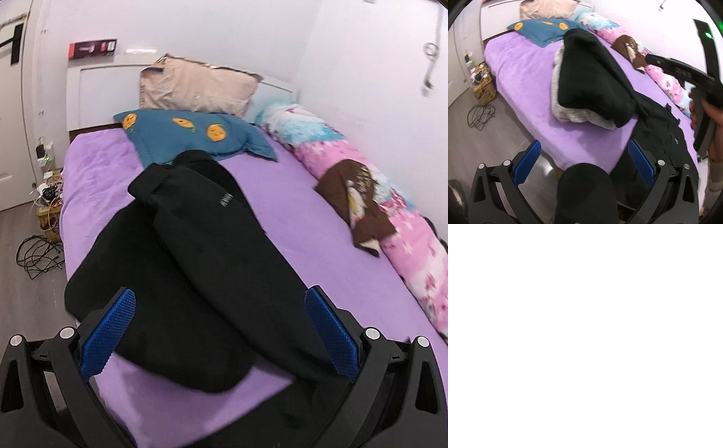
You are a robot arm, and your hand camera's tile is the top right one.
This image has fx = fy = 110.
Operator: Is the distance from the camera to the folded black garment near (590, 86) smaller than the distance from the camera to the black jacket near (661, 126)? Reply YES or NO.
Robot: YES
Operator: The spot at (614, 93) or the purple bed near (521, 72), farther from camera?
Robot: the purple bed near (521, 72)
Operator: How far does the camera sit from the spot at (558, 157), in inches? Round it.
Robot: 15 inches
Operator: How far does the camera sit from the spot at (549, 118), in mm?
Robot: 375 millimetres
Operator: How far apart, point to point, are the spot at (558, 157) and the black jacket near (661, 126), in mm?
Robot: 605 millimetres
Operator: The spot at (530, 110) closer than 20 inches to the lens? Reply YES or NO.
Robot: YES
